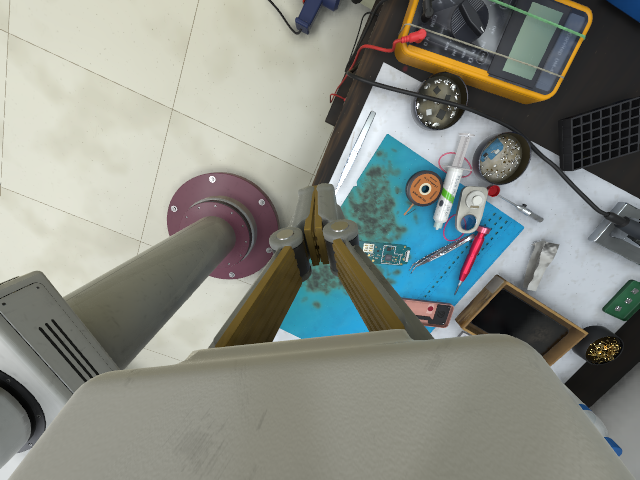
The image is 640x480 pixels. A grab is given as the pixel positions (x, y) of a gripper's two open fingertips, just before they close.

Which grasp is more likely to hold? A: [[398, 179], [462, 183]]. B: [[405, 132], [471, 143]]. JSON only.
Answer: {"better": "A", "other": "off_balance"}

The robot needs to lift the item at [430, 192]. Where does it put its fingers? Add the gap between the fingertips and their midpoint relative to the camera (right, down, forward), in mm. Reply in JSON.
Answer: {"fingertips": [[399, 175], [461, 186]], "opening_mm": 85, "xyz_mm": [146, -78, 343]}

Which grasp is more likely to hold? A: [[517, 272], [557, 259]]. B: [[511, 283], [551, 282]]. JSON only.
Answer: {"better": "A", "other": "blocked"}

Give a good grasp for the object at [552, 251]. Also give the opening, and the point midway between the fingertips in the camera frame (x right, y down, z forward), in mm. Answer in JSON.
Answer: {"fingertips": [[516, 264], [558, 263]], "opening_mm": 62, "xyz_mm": [319, 36, 382]}

